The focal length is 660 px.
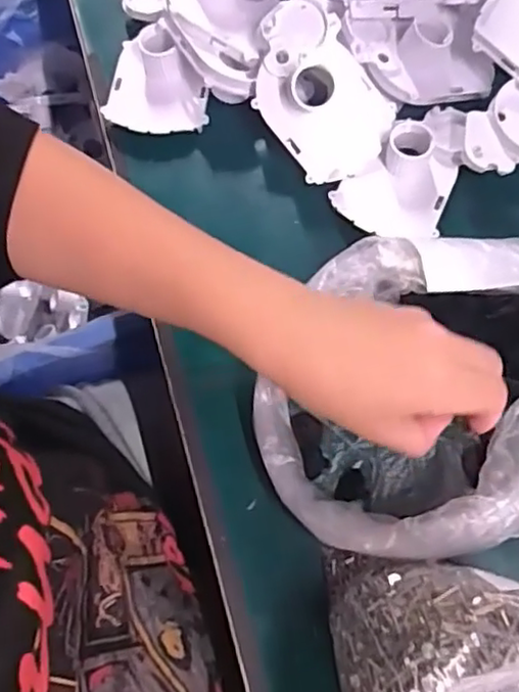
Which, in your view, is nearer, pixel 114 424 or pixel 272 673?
pixel 272 673

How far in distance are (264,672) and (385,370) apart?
16.9cm

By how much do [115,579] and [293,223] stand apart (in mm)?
230

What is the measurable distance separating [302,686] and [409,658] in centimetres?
10.6

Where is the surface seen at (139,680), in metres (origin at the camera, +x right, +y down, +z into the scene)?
(-0.056, 0.157, 0.323)

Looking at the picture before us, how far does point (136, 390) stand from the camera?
0.605m

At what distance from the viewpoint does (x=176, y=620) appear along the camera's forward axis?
0.388 meters

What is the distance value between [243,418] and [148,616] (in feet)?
0.385

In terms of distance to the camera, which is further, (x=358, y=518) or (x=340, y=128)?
(x=340, y=128)

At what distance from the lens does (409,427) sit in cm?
31.8

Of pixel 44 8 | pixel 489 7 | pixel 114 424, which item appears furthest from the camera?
pixel 44 8

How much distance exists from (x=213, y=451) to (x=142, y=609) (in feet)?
0.299

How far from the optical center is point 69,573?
0.883 feet

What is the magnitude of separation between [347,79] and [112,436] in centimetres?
31.5

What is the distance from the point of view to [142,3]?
474mm

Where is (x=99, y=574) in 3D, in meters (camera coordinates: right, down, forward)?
(-0.074, 0.107, 0.319)

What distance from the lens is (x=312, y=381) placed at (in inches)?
12.26

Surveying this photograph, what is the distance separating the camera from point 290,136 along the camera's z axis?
410mm

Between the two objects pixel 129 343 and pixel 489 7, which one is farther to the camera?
pixel 129 343

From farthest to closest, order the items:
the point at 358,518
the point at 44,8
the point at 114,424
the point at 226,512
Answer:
the point at 44,8
the point at 114,424
the point at 226,512
the point at 358,518

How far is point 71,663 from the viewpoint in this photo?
263 mm

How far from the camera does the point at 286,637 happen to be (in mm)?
346

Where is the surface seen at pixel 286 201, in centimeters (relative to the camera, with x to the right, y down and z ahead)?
(1.8, -9.3, 42.4)
